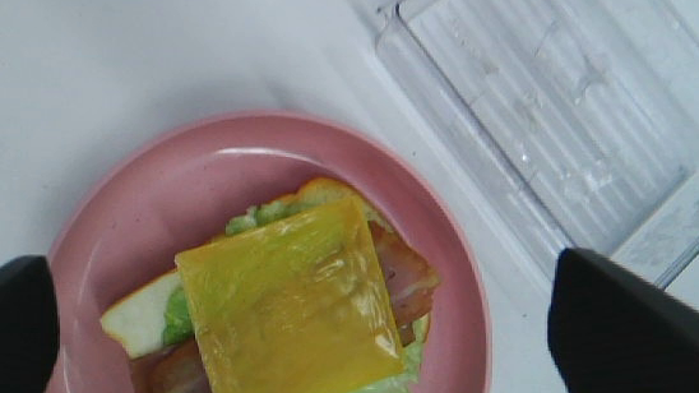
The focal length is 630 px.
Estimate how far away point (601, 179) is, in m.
0.372
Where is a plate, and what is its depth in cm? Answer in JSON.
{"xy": [174, 194], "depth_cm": 31.4}
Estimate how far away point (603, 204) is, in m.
0.369
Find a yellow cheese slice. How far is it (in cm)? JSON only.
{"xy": [287, 296], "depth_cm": 28.9}
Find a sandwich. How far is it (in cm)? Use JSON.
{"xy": [273, 347], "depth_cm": 28.2}
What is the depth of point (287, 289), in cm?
28.9
